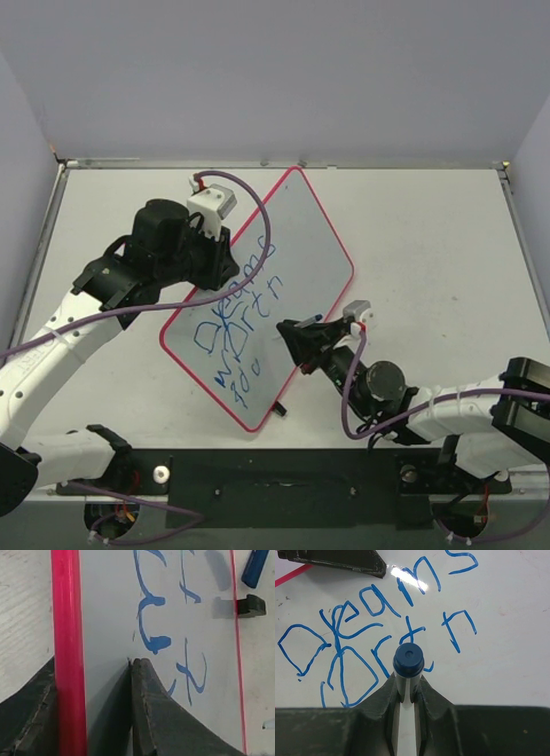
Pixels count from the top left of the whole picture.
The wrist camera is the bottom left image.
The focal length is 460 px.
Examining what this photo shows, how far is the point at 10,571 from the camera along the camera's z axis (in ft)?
1.203

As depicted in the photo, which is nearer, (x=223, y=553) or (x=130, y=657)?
(x=130, y=657)

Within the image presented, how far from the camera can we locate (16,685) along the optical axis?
36.6 cm

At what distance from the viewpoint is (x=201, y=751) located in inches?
3.16

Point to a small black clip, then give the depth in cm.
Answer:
[249, 606], 39.5 cm

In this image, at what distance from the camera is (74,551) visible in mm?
121

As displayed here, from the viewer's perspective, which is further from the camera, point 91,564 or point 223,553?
point 223,553

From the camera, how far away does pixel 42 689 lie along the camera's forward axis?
111 mm

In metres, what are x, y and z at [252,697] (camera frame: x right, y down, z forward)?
(0.100, 0.038, 0.414)

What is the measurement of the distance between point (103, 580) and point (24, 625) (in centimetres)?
24.4

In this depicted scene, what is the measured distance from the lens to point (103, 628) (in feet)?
0.444

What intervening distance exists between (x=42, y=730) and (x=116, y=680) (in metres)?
0.049

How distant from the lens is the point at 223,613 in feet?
1.137

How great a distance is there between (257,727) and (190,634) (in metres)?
0.202

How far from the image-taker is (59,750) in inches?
4.60

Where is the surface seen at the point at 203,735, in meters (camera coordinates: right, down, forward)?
(0.012, 0.015, 0.089)

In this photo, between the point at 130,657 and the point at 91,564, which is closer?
the point at 91,564

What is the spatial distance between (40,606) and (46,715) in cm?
28.2

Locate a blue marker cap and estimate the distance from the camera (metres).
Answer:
(255, 563), 0.410 metres
